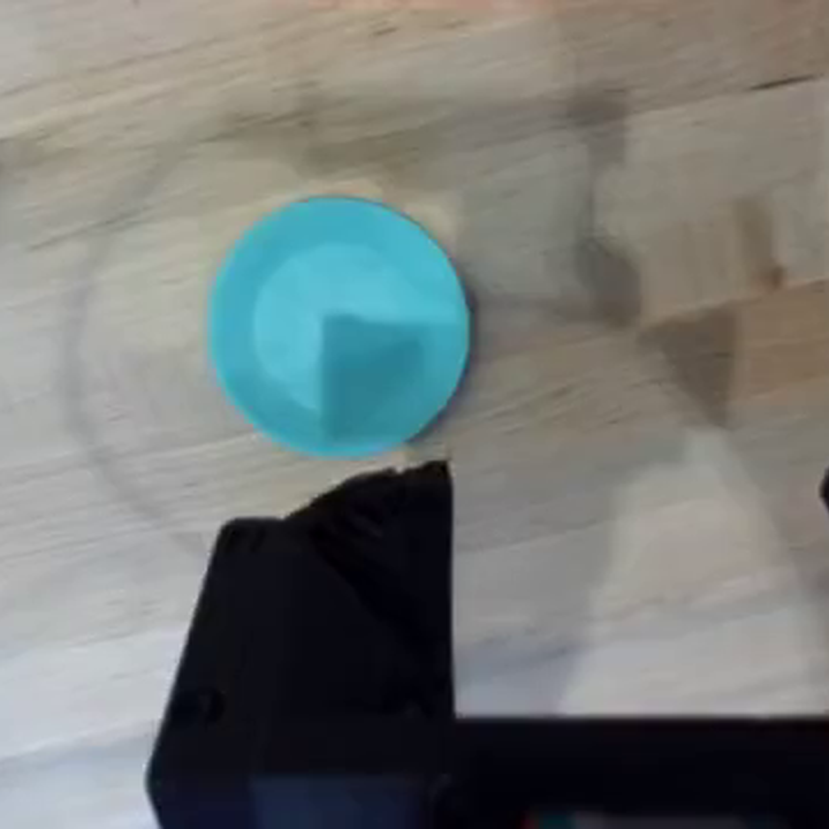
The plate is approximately 114 mm in width.
